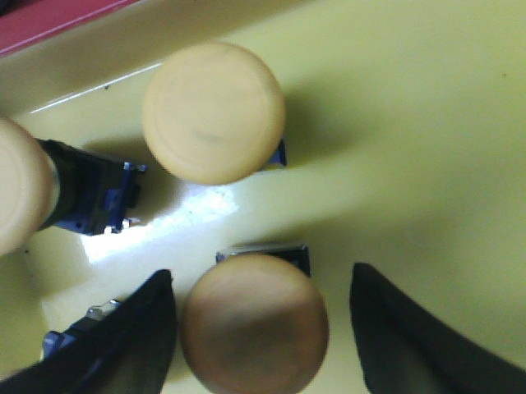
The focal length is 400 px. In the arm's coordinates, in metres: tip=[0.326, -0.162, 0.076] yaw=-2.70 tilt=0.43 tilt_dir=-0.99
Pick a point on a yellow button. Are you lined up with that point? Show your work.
Yellow button: at (214, 106)
Going straight down, the gripper lands at: (270, 298)
Gap right in the image ≈ -0.013 m
Gap up in the image ≈ 0.053 m
Image right, in the arm's axes = (cos(yaw), sin(yaw)) = (cos(-2.70), sin(-2.70)) = (-0.904, -0.427)
Image up, in the arm's axes = (-sin(yaw), cos(yaw)) = (0.427, -0.904)
Move = gap right × image right + gap up × image up = -0.013 × (-0.904, -0.427) + 0.053 × (0.427, -0.904) = (0.034, -0.042) m
Target = tip + move = (0.326, -0.162) + (0.034, -0.042) = (0.360, -0.204) m
Length of the move = √(0.034² + (-0.042)²) = 0.054 m
Lined up (within 0.02 m)? 0.054 ≥ 0.02, so no
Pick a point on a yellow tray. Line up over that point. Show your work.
Yellow tray: at (404, 182)
Going straight down, the gripper lands at: (270, 298)
Gap right in the image ≈ 0.055 m
Gap up in the image ≈ 0.037 m
Image right, in the arm's axes = (cos(yaw), sin(yaw)) = (cos(-2.70), sin(-2.70)) = (-0.904, -0.427)
Image up, in the arm's axes = (-sin(yaw), cos(yaw)) = (0.427, -0.904)
Move = gap right × image right + gap up × image up = 0.055 × (-0.904, -0.427) + 0.037 × (0.427, -0.904) = (-0.034, -0.057) m
Target = tip + move = (0.326, -0.162) + (-0.034, -0.057) = (0.292, -0.219) m
Length of the move = √((-0.034)² + (-0.057)²) = 0.066 m
Already lined up (within 0.02 m)? 0.066 ≥ 0.02, so no
